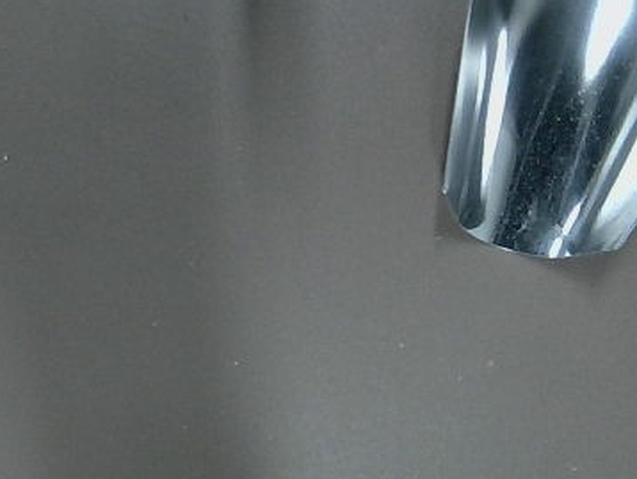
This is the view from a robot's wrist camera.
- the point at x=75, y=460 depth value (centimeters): 32.7
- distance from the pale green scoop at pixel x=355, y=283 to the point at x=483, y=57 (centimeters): No pale green scoop in view
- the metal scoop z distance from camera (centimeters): 30.1
